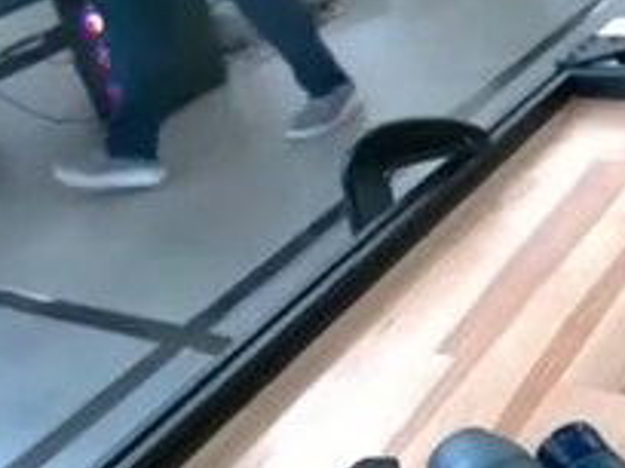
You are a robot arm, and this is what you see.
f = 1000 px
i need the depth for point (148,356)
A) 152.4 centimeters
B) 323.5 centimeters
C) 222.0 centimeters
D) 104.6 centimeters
C
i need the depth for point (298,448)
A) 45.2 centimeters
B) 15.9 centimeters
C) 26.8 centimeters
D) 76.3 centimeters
A
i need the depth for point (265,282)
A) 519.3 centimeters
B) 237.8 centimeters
B
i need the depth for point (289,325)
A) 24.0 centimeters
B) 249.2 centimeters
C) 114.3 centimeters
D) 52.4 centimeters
D
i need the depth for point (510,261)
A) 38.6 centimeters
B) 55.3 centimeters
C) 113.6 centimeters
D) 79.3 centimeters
B
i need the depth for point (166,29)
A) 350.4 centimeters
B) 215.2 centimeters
A
